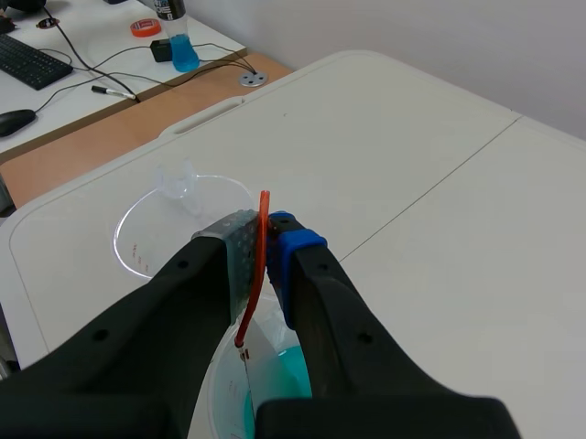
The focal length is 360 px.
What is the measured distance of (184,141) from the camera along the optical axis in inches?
16.60

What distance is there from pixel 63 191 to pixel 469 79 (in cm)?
61.1

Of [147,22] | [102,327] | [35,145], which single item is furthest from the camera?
[147,22]

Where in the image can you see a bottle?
(179,41)

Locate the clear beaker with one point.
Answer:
(160,224)

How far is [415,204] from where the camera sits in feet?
1.142

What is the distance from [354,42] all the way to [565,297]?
2.049ft

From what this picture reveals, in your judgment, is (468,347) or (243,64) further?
(243,64)

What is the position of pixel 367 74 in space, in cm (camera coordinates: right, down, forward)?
(9.6, -19.8, 49.5)

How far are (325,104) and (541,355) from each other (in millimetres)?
347

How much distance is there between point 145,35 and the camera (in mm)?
1081

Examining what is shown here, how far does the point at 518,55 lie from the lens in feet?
1.687

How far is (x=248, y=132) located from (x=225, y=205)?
0.373ft

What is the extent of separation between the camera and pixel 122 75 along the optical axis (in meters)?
0.941

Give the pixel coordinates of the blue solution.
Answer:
(298, 369)

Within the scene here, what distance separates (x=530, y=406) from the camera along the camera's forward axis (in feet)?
0.775

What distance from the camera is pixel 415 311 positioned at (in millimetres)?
282

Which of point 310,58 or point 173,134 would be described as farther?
point 310,58

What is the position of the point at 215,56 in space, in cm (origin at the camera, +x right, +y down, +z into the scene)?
(-22.7, -44.4, 97.9)

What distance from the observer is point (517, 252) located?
1.013ft
